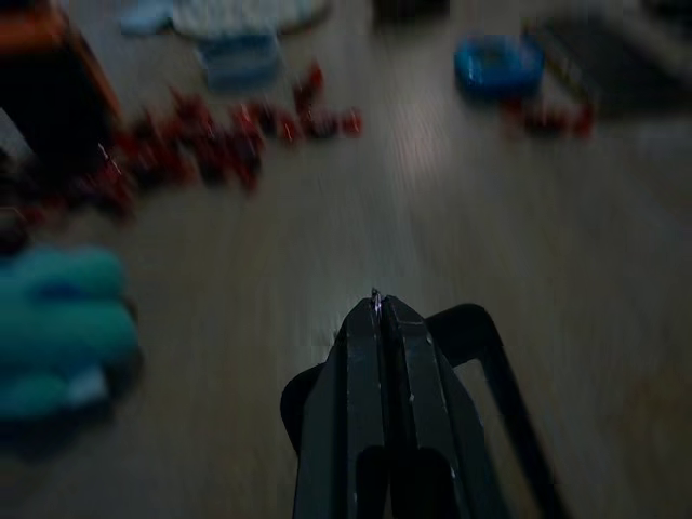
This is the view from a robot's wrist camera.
Q1. I'm checking: the spot at pixel (351, 281) further than 40 cm from the camera? Answer in JSON.
A1. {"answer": false}

Q2. The spot at pixel (679, 170) and the spot at pixel (575, 28): which one is nearer to the camera? Answer in JSON.
A2. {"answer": "spot at pixel (679, 170)"}

Q3. Could you check if the spot at pixel (342, 233) is closer to the camera than 10 cm? Answer in JSON.
A3. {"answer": false}

Q4. Can you tell if the spot at pixel (454, 225) is closer to the camera than the spot at pixel (89, 329)? Answer in JSON.
A4. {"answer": false}

Q5. Along the viewing direction, how far away is the spot at pixel (163, 293) in centimetres? Round it. Answer in JSON.
A5. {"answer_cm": 23}

Q6. Taking depth into account, what's the distance between the spot at pixel (342, 233) and the spot at pixel (351, 281) in centimetres? Round it. Answer in JSON.
A6. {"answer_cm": 4}

Q7. Let me check the distance from the spot at pixel (89, 329) to the spot at pixel (163, 293). Use centimetres. Round it. Answer in JSON.
A7. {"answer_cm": 5}

